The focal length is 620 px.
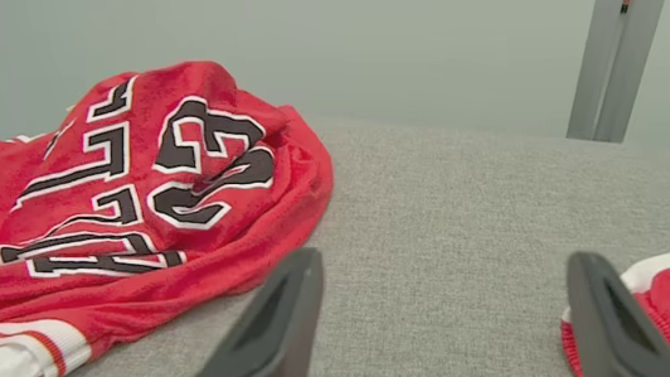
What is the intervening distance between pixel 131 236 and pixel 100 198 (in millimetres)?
39

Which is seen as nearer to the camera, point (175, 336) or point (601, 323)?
point (601, 323)

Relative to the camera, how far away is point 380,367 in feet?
0.791

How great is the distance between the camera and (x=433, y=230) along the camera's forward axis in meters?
0.325

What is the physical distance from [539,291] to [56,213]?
0.229m

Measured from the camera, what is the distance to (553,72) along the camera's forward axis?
720 millimetres

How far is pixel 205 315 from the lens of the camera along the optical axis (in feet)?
0.889

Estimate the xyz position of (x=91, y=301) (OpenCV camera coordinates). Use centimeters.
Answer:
(-9.8, 4.7, 26.2)

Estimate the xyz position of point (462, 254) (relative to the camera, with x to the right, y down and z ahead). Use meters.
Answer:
(0.065, 0.033, 0.305)

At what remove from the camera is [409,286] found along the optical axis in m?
0.283

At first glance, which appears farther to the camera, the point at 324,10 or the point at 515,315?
the point at 324,10

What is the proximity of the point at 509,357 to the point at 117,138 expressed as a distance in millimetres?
214

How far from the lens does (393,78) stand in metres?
0.755

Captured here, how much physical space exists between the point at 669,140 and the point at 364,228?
1.907ft

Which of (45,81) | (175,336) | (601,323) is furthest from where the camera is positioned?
(45,81)

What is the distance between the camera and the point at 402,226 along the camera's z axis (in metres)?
0.327

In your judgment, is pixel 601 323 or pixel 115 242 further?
pixel 115 242

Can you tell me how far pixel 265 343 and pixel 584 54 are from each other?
71.4 cm

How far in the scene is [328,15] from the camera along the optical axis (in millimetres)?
734

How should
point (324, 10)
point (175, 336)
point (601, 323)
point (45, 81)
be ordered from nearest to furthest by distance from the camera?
point (601, 323) → point (175, 336) → point (324, 10) → point (45, 81)

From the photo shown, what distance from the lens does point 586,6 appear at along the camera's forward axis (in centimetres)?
68.0

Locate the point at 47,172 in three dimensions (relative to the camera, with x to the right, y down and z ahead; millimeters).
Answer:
(-135, -7, 313)

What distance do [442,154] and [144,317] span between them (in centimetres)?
22.9
